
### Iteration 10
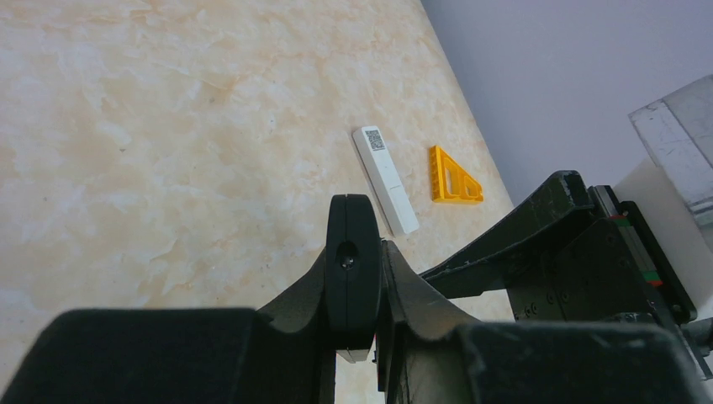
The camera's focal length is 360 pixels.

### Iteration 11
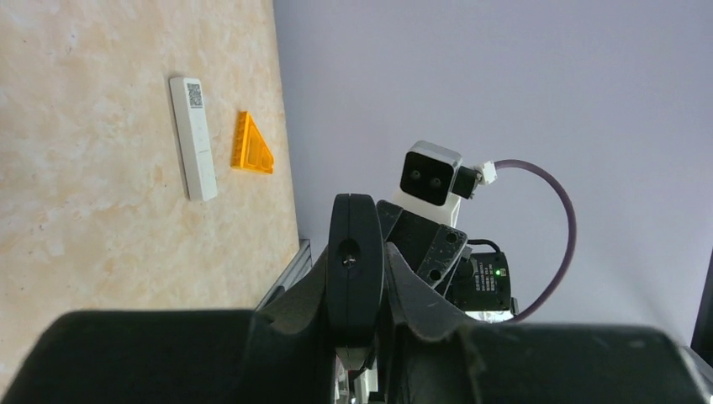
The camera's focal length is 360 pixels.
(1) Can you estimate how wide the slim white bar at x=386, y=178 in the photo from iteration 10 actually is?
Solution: Roughly 4.0 cm.
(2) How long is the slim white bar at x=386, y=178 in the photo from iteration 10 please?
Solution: It measures roughly 14.9 cm.
